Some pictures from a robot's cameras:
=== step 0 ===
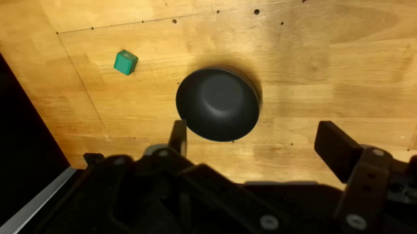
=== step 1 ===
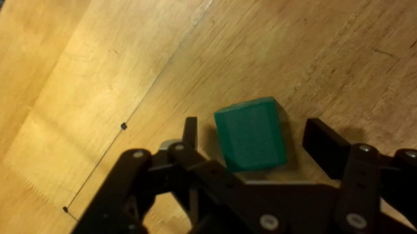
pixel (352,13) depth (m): 0.160
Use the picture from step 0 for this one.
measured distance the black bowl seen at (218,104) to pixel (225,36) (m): 0.150
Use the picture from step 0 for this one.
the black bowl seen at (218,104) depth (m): 0.539
